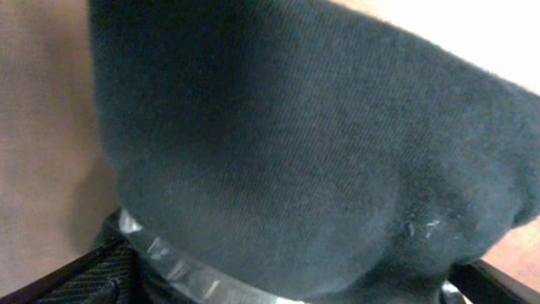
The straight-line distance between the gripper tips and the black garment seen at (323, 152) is 4.9 cm.
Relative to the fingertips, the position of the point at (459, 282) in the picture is lower.
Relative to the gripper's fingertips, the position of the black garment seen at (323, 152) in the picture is higher.
